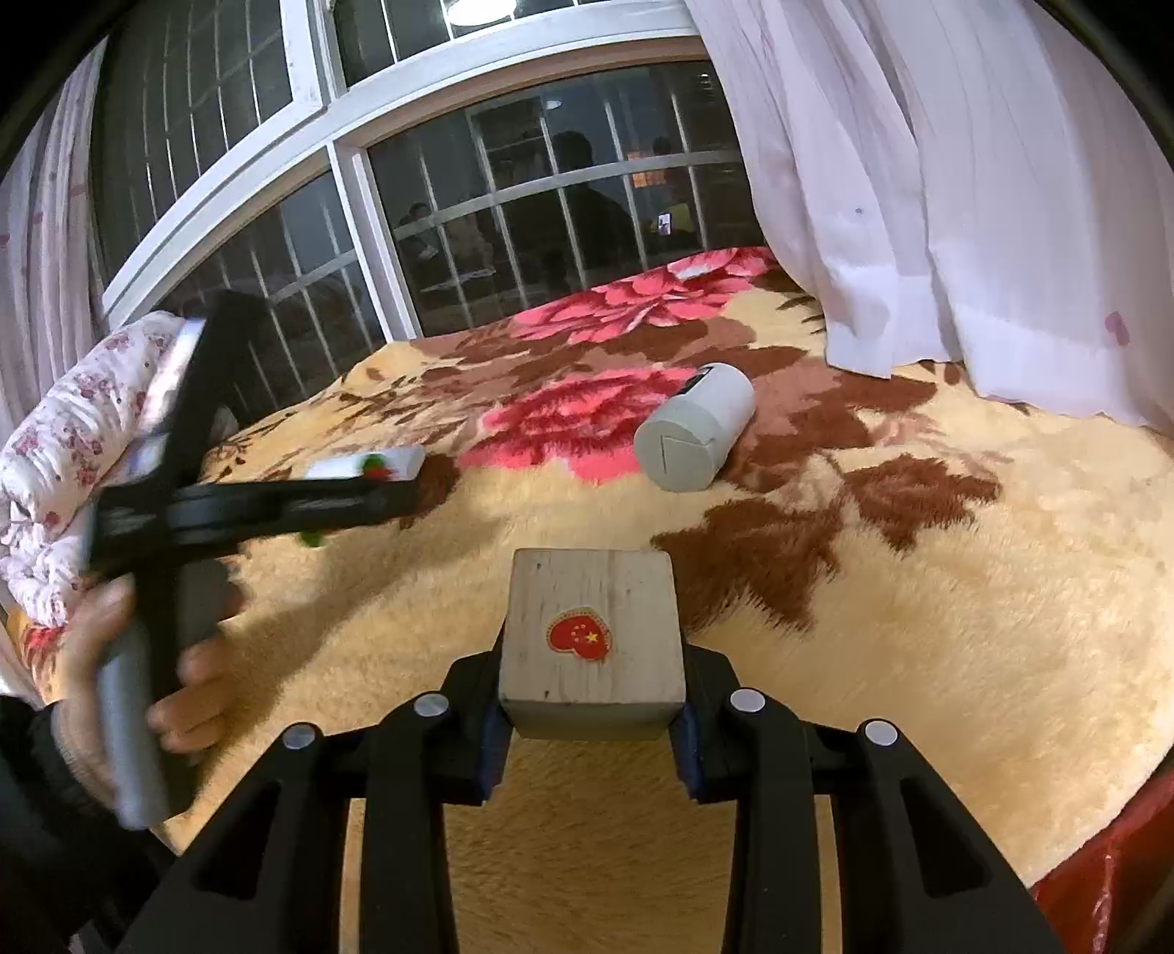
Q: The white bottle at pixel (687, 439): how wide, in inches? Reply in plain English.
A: The real width of the white bottle at pixel (687, 439) is roughly 1.7 in.
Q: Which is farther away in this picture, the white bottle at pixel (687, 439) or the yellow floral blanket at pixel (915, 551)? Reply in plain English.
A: Between the white bottle at pixel (687, 439) and the yellow floral blanket, the one lying at greater depth is the white bottle.
